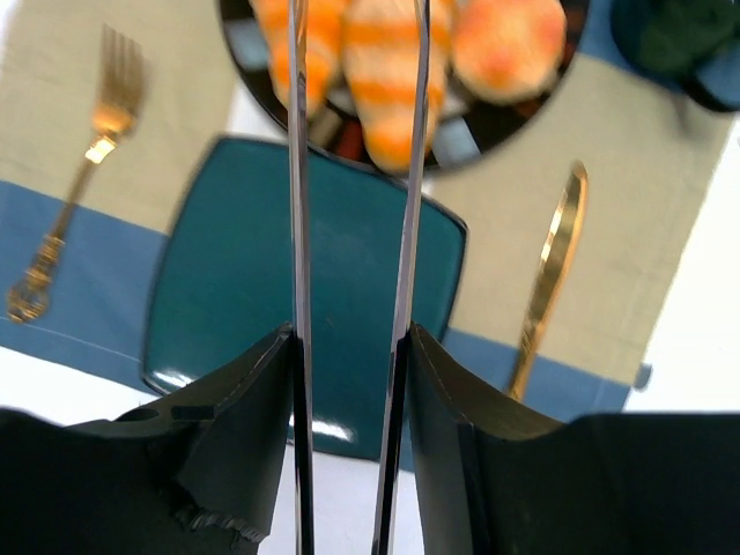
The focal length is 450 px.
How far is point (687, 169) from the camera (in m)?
0.303
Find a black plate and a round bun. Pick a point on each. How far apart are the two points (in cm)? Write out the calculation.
Black plate: at (509, 121), depth ≈ 27.7 cm
Round bun: at (509, 46), depth ≈ 24.6 cm
Gap in the image plane ≈ 3.2 cm
Depth gap = 27.7 − 24.6 = 3.1 cm
Distance = √(gap in the image plane² + depth gap²) = √(3.2² + 3.1²) = 4.5 cm
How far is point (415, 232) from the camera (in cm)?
28.4
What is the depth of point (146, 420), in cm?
7.2
